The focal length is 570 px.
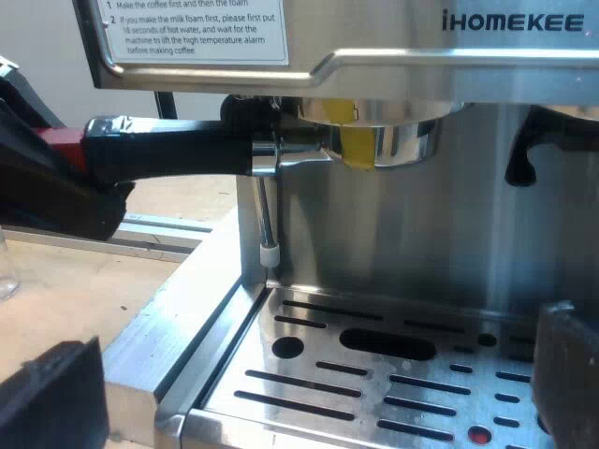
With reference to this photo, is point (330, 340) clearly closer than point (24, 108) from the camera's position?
No

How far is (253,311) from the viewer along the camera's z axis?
37.3 cm

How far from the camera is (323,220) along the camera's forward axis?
1.165 feet

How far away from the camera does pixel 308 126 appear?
255 millimetres

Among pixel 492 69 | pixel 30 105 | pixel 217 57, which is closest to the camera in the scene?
pixel 492 69

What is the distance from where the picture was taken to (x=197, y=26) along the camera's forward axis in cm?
20.0

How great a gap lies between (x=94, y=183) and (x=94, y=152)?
17 millimetres

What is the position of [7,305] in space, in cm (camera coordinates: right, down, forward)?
(-25.6, 6.0, 49.1)

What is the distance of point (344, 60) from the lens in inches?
7.48

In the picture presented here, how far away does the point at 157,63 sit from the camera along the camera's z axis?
0.21 m

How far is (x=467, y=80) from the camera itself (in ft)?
0.60

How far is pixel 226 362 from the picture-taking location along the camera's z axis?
329 mm

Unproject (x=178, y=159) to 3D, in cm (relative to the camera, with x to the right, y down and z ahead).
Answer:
(-5.7, -3.3, 25.3)

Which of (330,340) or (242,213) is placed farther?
(242,213)

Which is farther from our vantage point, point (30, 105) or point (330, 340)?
point (330, 340)

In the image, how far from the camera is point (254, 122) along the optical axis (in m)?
0.25

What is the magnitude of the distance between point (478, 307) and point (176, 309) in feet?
0.64

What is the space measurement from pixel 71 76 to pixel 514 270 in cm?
128.0

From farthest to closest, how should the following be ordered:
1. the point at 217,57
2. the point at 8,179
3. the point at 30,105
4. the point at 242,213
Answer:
the point at 242,213 → the point at 30,105 → the point at 8,179 → the point at 217,57

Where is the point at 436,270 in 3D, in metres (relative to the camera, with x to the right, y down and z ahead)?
(0.078, 0.022, 0.348)

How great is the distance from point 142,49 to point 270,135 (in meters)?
0.07

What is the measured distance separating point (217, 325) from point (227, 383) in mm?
57

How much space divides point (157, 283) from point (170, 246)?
0.04 metres
